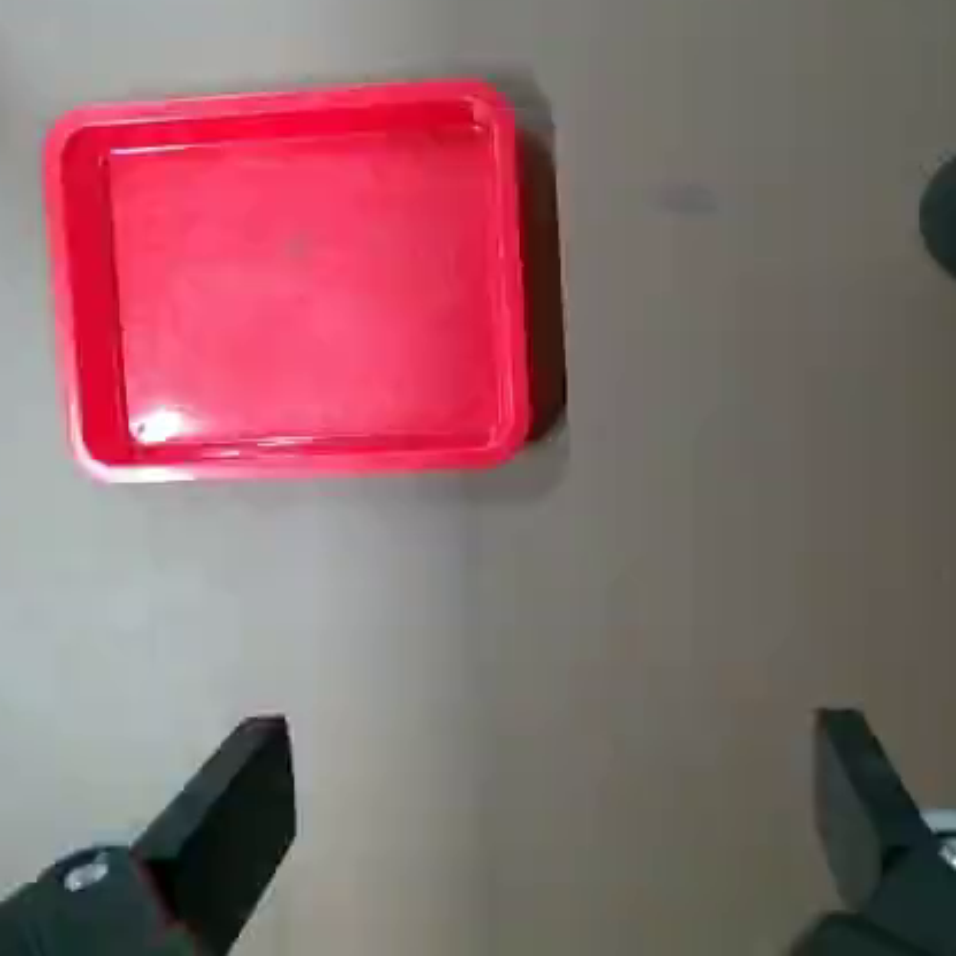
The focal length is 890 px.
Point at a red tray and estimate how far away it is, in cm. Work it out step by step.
Position in the image: (293, 290)
Endpoints: (56, 294), (520, 271)
Apparent size = sqrt((520 - 56)**2 + (294 - 271)**2) = 465 px
Physical size ~ 33.0 cm
Depth = focal length * physical size / apparent size = 890 * 33.0 / 465 = 63.2 cm
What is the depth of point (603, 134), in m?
0.627
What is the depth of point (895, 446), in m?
0.631
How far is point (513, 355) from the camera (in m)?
0.606
